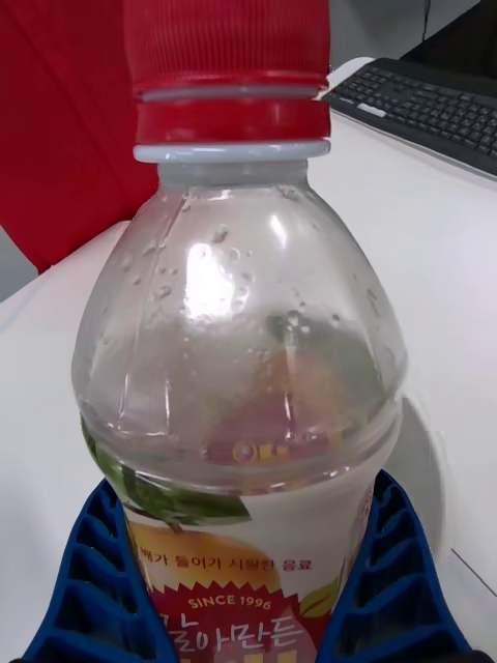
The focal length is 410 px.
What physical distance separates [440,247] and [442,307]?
0.330ft

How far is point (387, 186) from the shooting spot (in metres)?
0.648

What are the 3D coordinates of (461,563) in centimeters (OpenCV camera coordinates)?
(20.9, 22.0, 38.6)

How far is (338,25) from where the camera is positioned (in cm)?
180.6

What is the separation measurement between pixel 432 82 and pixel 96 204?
639mm

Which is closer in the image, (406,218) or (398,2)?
(406,218)

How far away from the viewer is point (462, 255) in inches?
21.79

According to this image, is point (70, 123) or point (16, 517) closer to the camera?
point (16, 517)

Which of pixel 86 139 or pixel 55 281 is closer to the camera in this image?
pixel 86 139

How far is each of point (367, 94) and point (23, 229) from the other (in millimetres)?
661

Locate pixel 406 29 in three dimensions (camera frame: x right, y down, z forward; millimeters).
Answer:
(808, -1519, 2000)

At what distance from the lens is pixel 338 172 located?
69.1 centimetres

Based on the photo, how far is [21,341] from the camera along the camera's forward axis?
0.657m

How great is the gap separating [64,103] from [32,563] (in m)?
0.591

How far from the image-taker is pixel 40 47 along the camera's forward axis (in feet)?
1.622

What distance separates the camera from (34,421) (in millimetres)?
573

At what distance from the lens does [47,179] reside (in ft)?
2.025

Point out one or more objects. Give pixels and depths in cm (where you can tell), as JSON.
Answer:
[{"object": "keyboard", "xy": [435, 104], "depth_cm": 69.5}, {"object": "red cap", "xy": [228, 73]}]
